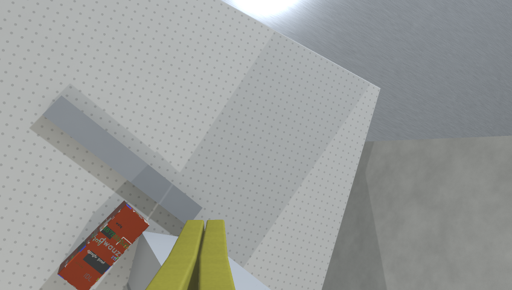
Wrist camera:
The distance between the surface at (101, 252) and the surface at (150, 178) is 8.7 centimeters.
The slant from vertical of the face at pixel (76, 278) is 90 deg.
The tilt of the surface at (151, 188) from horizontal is 0 deg.
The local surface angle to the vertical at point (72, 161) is 90 deg.
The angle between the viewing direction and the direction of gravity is 23 deg.
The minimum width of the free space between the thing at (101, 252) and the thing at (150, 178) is 1.9 centimeters.
